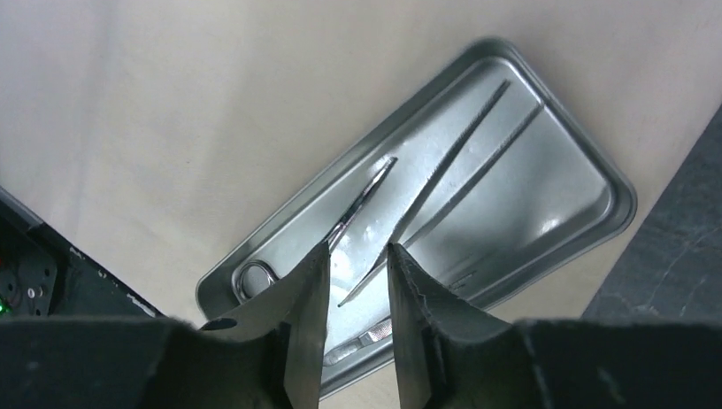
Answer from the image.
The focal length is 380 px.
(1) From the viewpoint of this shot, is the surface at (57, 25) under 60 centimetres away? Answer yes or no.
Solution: yes
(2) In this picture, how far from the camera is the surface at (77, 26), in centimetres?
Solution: about 26.4 centimetres
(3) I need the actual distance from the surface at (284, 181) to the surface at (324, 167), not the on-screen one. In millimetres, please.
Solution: about 26 millimetres
